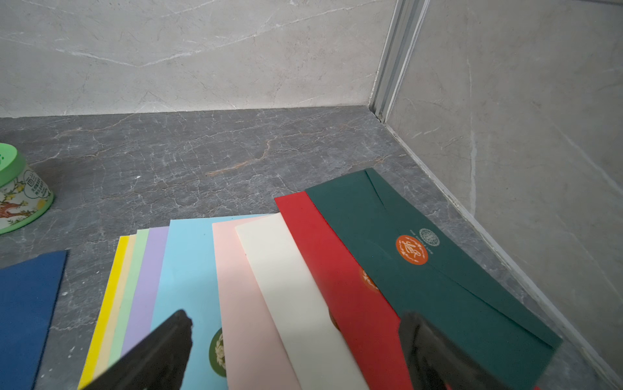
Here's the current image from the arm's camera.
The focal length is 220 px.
Question: Looking at the front of a transparency of this image, is the dark green envelope seen at <438, 269> on the left or right of the fanned sealed envelopes seen at <189, 269>?
Answer: Right.

Question: From the camera's view, to sweep the fanned sealed envelopes seen at <189, 269> away from the gripper, do you sweep to the right?
Answer: No.

